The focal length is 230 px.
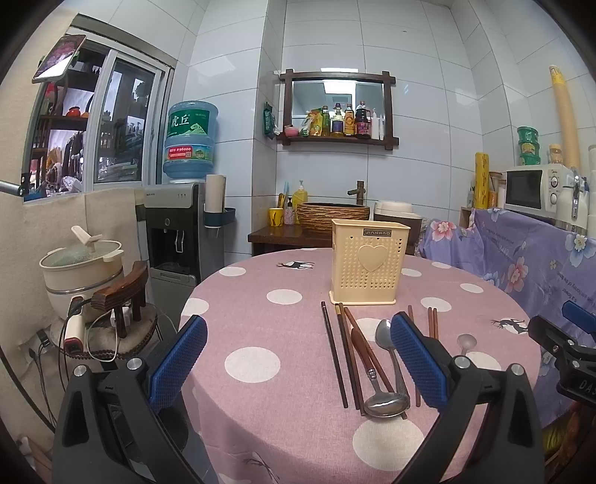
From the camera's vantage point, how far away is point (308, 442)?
0.152 m

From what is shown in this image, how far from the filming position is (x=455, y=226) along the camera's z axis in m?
0.893

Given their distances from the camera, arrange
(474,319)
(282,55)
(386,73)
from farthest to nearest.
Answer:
(282,55) > (386,73) > (474,319)

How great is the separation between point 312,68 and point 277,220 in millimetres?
1124

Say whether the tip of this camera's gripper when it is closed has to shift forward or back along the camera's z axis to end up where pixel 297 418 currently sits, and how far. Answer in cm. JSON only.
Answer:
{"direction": "forward", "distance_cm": 5.0}

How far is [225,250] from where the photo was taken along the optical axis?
1206 mm

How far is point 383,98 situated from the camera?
1.185m

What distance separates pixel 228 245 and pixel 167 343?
1.167 metres

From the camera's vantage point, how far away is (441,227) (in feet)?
3.032

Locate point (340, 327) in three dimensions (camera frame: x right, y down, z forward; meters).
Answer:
(0.066, 0.122, 0.344)

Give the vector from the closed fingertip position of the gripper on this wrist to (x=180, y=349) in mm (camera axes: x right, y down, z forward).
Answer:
(-48, 6, -52)

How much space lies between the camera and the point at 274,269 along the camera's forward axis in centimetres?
61.5

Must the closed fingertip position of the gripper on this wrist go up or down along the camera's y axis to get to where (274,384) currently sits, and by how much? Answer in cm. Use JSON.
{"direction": "down", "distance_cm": 11.8}

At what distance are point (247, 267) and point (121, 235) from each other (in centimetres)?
69.9

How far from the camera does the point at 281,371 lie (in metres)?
0.250

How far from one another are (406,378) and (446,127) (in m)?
1.610

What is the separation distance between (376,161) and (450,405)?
4.863ft

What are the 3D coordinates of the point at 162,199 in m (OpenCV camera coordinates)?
(-0.609, -0.229, 0.879)

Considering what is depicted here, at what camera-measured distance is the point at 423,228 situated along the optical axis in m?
1.055

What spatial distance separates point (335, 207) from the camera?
102.3 centimetres

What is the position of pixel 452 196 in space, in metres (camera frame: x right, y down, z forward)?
(1.037, -0.364, 1.264)

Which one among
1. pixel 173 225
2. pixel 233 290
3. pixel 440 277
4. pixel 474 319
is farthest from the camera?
pixel 173 225

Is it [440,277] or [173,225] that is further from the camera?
[173,225]

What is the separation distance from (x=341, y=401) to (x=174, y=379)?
19.8 cm

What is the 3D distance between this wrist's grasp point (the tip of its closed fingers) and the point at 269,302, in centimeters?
30.8

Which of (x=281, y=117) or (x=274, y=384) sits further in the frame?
(x=281, y=117)

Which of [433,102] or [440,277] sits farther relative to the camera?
[433,102]
